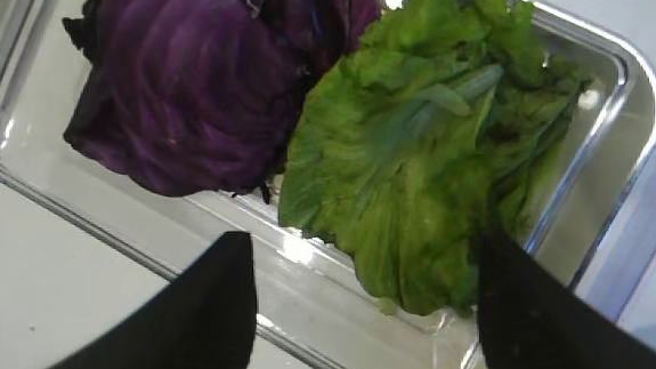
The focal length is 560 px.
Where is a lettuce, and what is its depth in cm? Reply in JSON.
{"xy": [428, 146], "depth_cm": 19.1}
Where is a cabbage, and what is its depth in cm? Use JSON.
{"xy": [188, 54], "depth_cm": 19.4}
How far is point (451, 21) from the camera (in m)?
0.169
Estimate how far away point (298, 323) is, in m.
0.238
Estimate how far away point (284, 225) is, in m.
0.223
